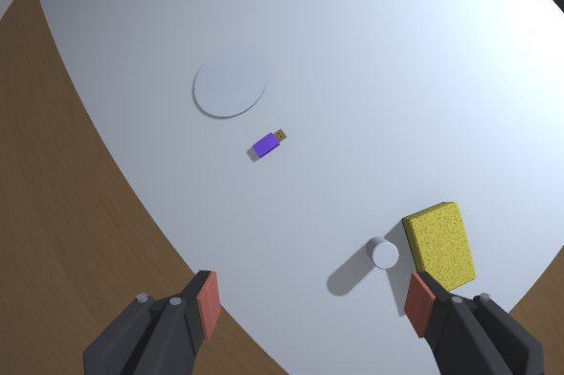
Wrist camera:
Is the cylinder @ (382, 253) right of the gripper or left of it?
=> right
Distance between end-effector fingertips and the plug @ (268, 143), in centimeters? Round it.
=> 24
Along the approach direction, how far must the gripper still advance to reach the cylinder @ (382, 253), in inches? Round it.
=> 6
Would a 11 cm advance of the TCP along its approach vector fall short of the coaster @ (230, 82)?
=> Yep.
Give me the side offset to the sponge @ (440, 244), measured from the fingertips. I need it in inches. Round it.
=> 6 right
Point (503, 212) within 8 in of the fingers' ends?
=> Nope.
